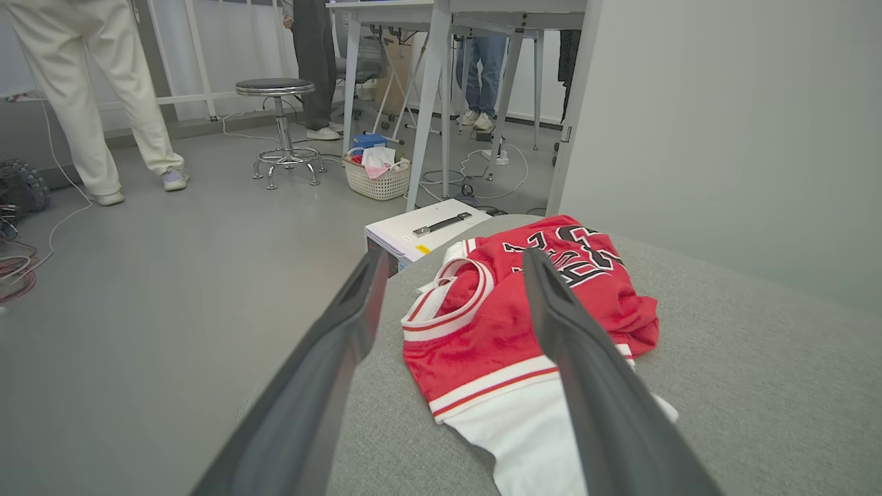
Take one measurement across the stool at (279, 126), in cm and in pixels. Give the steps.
Actual size: about 40.9 cm
Edges: (273, 78), (285, 168)
Apparent size = sqrt((285 - 273)^2 + (168 - 78)^2) = 91 px
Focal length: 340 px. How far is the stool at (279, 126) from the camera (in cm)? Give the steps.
Distance = focal length * actual size / apparent size = 340 * 40.9 / 91 = 152.8 cm
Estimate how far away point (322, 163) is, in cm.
174.0
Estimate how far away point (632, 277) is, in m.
0.383
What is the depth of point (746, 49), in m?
0.495
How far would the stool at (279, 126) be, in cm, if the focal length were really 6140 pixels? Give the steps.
Distance = focal length * actual size / apparent size = 6140 * 40.9 / 91 = 2759.6 cm
